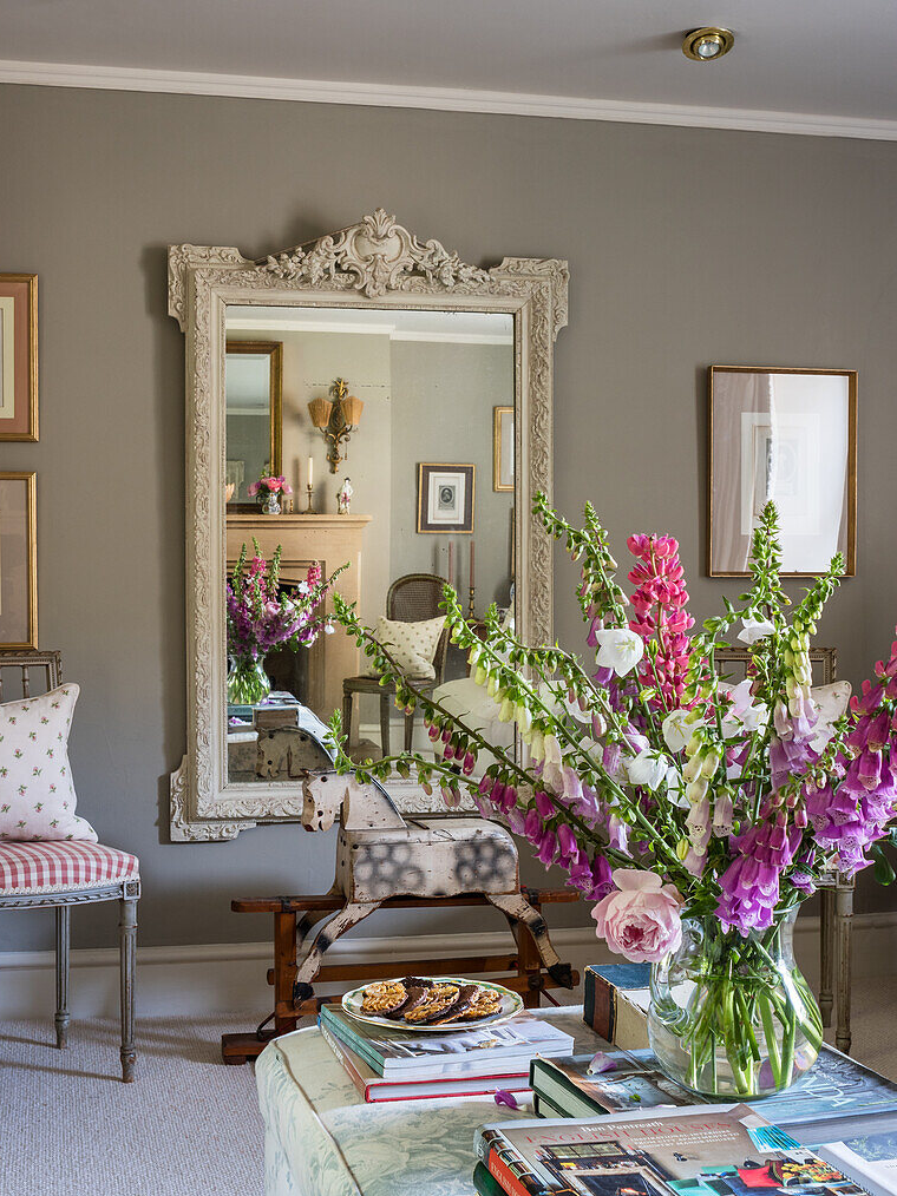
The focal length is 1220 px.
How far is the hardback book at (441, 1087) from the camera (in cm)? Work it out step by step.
Endpoints: (325, 1040), (528, 1086)
Physical size ≈ 26.6 cm
Size in the image = √((528 − 325)² + (1086 − 1040)²) = 208 px
Depth = focal length × physical size ÷ size in the image = 1220 × 26.6 ÷ 208 = 156.0 cm
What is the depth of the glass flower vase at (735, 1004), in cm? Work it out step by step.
Endpoints: (712, 916), (712, 1097)
Physical size ≈ 20.1 cm
Size in the image = 1097 − 916 = 181 px
Depth = focal length × physical size ÷ size in the image = 1220 × 20.1 ÷ 181 = 135.5 cm
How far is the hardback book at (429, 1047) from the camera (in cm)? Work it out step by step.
Endpoints: (318, 1023), (573, 1042)
Physical size ≈ 33.2 cm
Size in the image = √((573 − 318)² + (1042 − 1023)²) = 256 px
Depth = focal length × physical size ÷ size in the image = 1220 × 33.2 ÷ 256 = 158.2 cm
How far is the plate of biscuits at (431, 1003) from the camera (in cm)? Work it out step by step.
Endpoints: (340, 1003), (523, 1005)
Physical size ≈ 25.4 cm
Size in the image = √((523 − 340)² + (1005 − 1003)²) = 183 px
Depth = focal length × physical size ÷ size in the image = 1220 × 25.4 ÷ 183 = 169.3 cm
